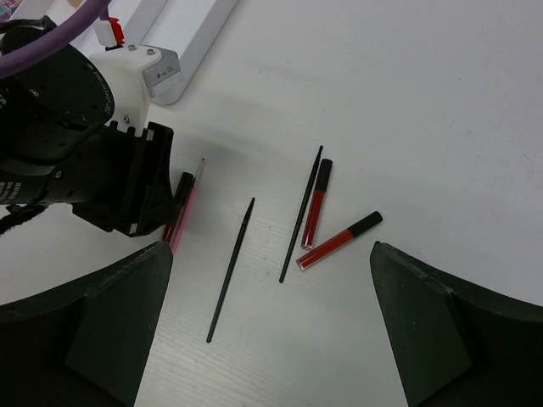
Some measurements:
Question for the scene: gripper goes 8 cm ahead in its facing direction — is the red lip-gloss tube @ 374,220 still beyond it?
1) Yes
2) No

1

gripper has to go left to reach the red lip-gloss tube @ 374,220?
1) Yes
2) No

2

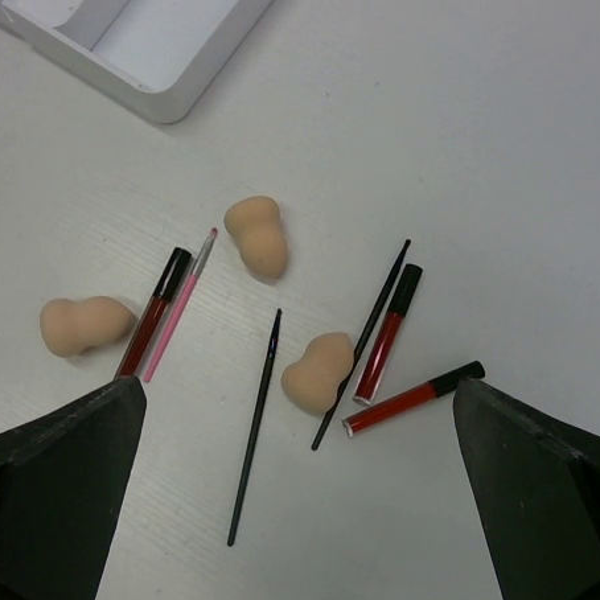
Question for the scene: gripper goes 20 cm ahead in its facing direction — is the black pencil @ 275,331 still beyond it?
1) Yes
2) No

2

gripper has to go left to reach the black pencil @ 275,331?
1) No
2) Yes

2

